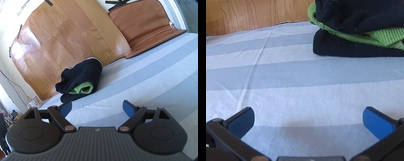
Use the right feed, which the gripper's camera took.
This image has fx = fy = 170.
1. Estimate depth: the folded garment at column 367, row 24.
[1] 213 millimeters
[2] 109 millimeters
1
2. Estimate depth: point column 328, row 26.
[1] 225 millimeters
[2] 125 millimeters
1
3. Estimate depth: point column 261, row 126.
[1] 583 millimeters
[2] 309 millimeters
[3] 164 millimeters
3
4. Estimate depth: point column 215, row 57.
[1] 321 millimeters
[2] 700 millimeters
1
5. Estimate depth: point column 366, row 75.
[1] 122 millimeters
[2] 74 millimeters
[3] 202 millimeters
3
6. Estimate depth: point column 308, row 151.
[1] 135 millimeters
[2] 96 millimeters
1
